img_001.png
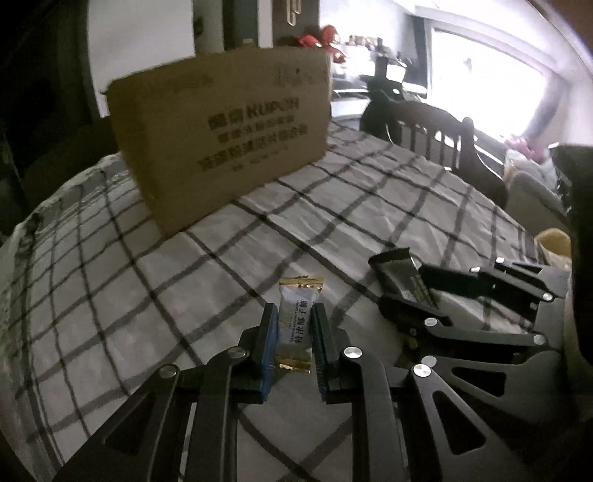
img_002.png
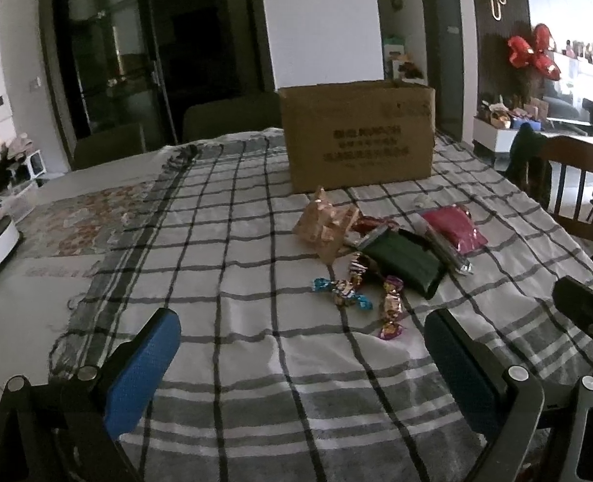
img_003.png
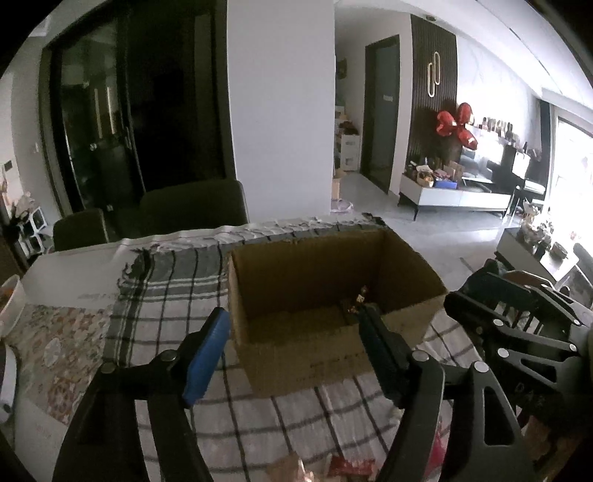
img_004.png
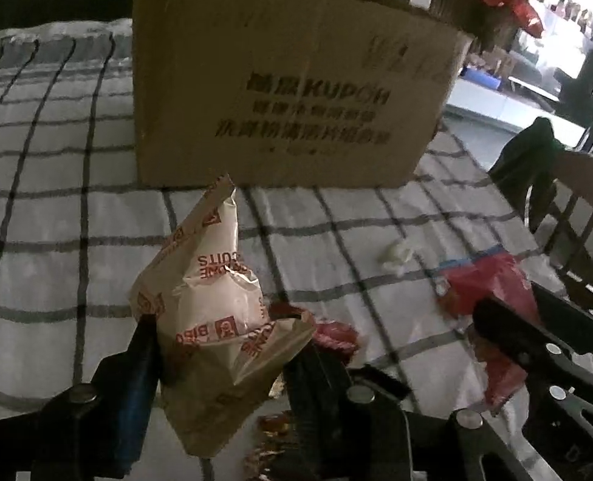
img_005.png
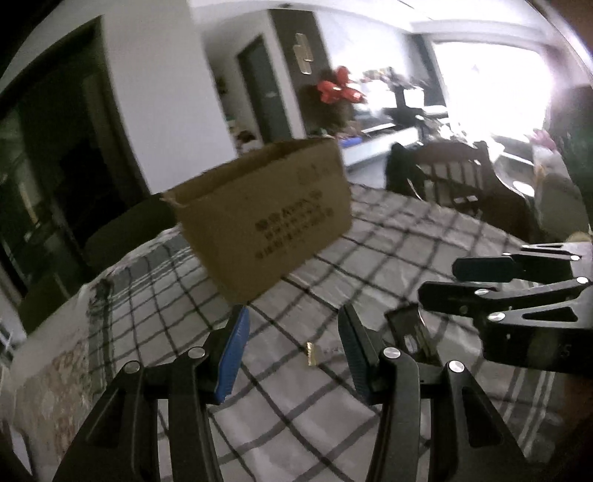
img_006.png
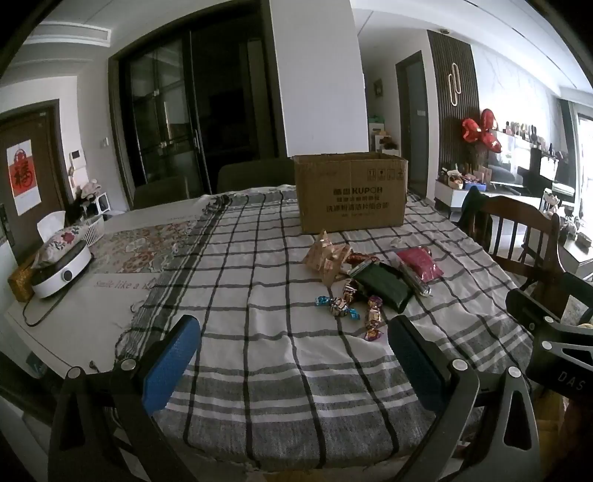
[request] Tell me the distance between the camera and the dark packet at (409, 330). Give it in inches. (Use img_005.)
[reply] 7.4
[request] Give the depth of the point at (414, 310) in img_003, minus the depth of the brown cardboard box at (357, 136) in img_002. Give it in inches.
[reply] -8.1
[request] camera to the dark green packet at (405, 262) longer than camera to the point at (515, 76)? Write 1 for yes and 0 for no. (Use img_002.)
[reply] 0
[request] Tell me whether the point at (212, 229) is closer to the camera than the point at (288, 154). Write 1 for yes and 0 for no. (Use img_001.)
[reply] 1
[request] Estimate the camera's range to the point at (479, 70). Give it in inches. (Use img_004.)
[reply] 79.0
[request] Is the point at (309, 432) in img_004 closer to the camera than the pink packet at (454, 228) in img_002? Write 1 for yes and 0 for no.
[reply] 1
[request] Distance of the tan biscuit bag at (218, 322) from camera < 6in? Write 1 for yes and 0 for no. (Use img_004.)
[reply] 1
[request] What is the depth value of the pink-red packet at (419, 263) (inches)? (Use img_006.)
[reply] 12.4
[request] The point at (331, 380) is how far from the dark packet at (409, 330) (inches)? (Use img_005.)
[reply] 3.5
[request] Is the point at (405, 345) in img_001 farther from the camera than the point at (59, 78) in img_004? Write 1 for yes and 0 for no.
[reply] 0
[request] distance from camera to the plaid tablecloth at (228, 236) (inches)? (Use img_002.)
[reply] 15.1
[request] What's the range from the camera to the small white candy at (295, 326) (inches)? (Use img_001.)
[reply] 4.6
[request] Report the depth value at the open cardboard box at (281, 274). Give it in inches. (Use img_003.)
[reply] 12.4
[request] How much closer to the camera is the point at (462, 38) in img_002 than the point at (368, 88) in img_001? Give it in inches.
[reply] 32.6
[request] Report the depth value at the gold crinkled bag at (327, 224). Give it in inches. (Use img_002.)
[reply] 12.2
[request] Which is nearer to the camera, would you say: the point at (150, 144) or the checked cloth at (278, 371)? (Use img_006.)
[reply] checked cloth at (278, 371)
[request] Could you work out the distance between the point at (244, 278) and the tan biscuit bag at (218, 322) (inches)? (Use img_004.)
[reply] 0.6
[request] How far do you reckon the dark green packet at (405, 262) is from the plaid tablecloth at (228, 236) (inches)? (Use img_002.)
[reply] 8.8
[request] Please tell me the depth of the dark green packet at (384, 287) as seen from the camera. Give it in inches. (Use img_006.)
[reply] 11.0
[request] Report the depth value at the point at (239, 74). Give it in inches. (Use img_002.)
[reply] 60.1
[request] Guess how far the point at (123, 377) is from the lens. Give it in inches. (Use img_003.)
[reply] 2.4
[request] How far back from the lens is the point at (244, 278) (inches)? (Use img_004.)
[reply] 4.1
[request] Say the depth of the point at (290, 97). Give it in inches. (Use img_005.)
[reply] 85.6
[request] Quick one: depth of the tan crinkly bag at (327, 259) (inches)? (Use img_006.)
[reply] 12.8
